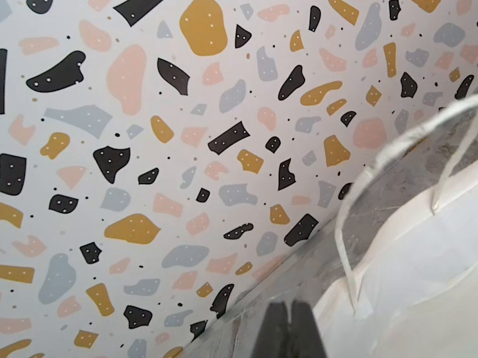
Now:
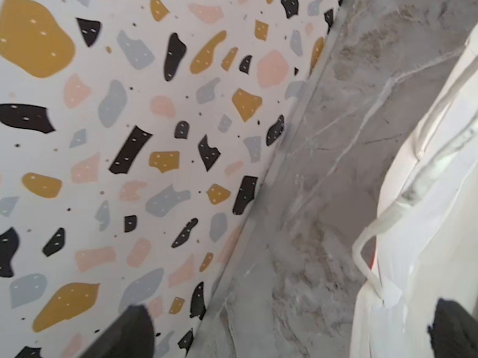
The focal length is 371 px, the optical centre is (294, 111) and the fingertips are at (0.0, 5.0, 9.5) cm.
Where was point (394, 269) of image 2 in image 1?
[378, 294]
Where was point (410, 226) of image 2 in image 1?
[405, 269]
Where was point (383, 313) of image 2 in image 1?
[351, 322]
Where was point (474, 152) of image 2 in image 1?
out of view
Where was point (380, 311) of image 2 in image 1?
[348, 318]
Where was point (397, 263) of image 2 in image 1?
[382, 291]
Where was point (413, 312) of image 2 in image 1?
[382, 351]
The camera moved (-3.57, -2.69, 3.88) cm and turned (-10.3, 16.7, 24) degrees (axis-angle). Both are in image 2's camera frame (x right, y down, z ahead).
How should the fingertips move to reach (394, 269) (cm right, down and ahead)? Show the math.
Same point in image 1: (378, 294)
Lens distortion: small
With the camera's turn undone = (378, 294) rotated by (10.3, -16.7, -24) degrees = (317, 190)
Disparity in y = 190 - 269 = -79 px
Pixels from centre = 190 - 111 = 79 px
Depth = (focal length · move down - pixels from centre · move ahead) / disparity = (371 · (-2.69) - 79 · 3.88) / (-79) = (-997.99 - 306.52) / (-79) = -1304.51 / (-79) = 16.5 cm
Right of the camera ≈ 4.5 cm
Down from the camera ≈ 6.6 cm
Offset = (right, down, depth) - fingertips = (4.5, 6.6, 16.5) - (0.0, 5.0, 9.5) = (4.5, 1.6, 7.0) cm
If I closed now, would that point be between the fingertips? no
